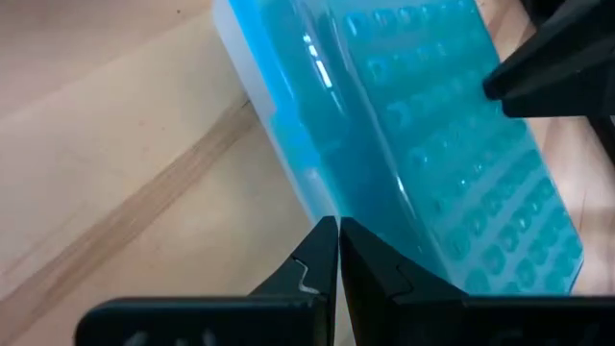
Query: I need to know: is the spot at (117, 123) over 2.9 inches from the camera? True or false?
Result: True
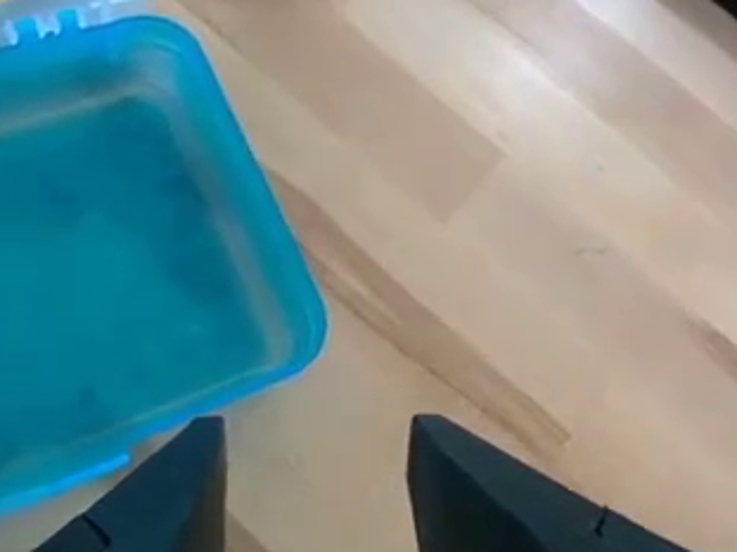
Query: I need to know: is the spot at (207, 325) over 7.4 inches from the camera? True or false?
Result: True
